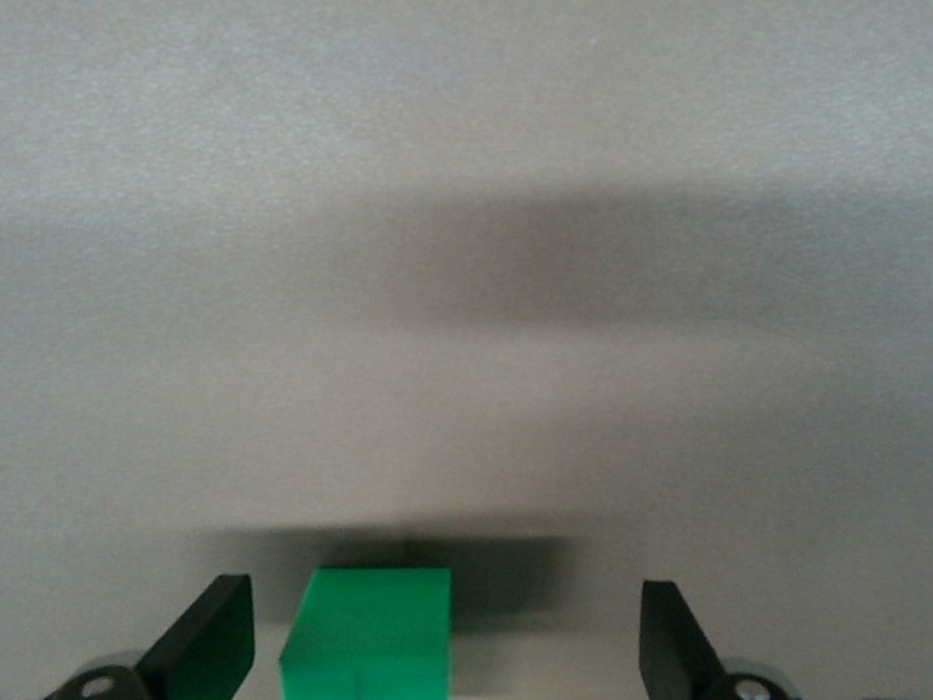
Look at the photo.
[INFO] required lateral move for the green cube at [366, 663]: Left.
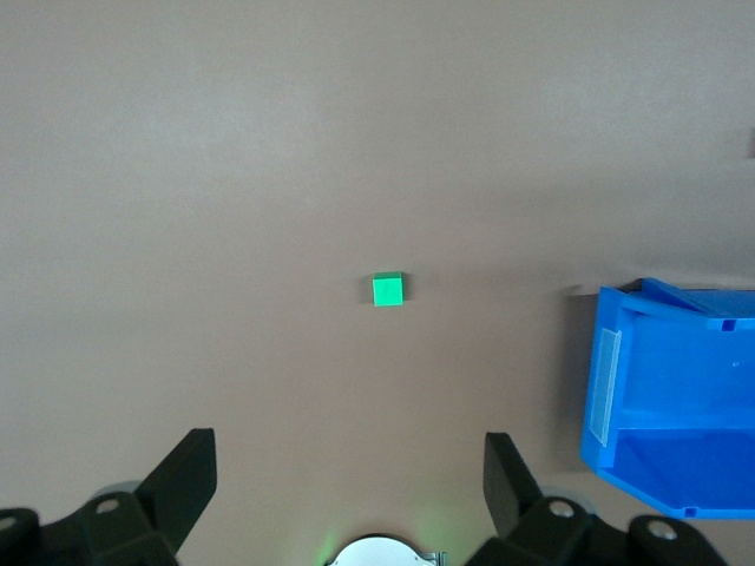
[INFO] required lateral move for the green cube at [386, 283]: Right.
